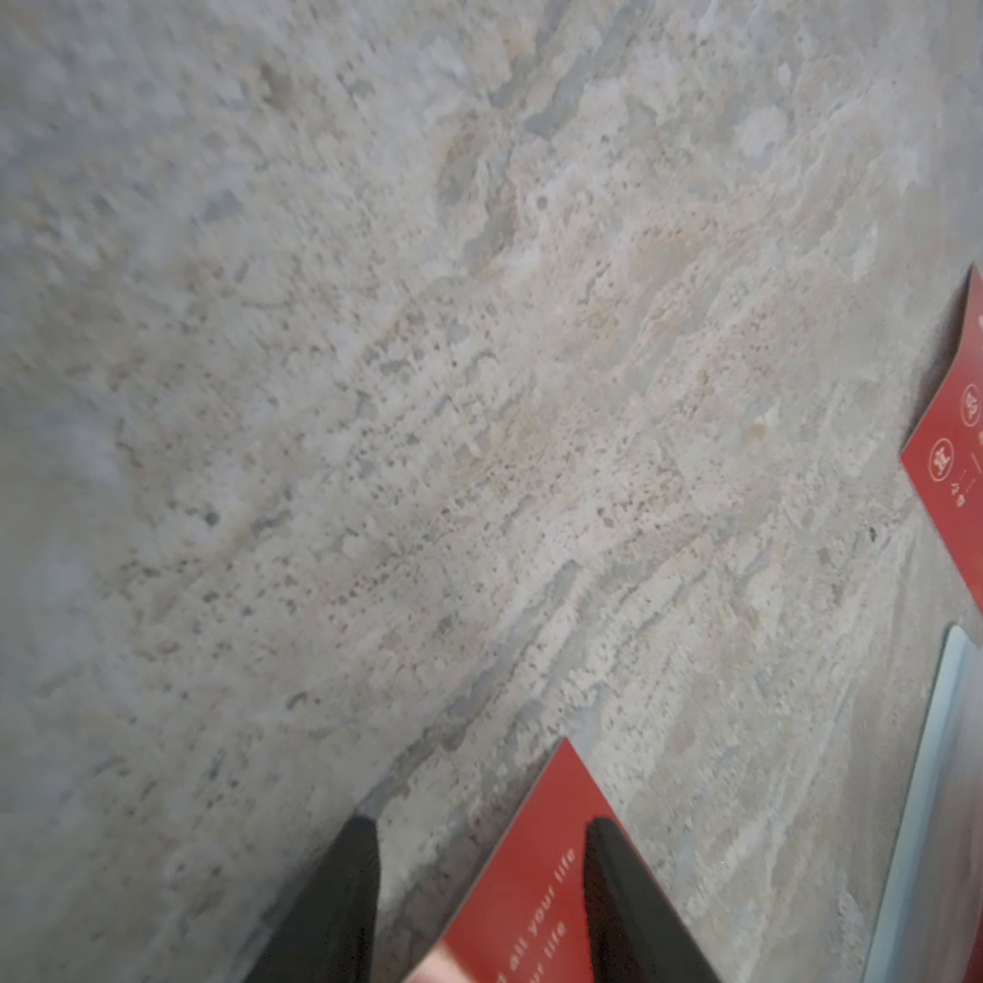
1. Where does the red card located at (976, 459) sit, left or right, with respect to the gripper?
The side of the gripper that the red card located at (976, 459) is on is the right.
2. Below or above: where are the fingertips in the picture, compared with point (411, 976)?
The fingertips appear above point (411, 976) in the picture.
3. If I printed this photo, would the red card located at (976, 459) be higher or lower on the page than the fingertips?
In the photo, the red card located at (976, 459) appears higher than the fingertips.
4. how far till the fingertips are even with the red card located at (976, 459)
Depth-wise, along the approach, the red card located at (976, 459) lies in front of the fingers by 13.1 centimeters.
